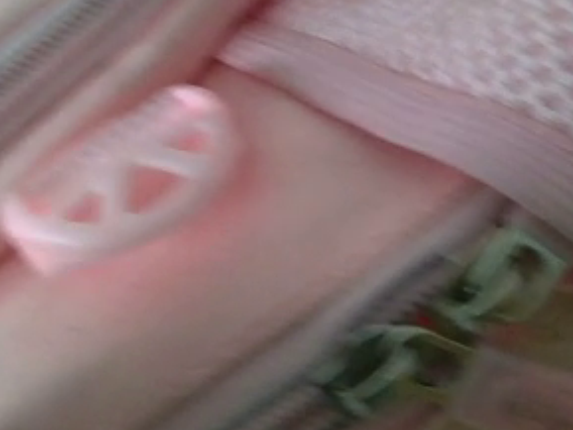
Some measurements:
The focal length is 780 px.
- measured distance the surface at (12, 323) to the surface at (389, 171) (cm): 6
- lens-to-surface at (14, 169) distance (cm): 12
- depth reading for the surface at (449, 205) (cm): 10
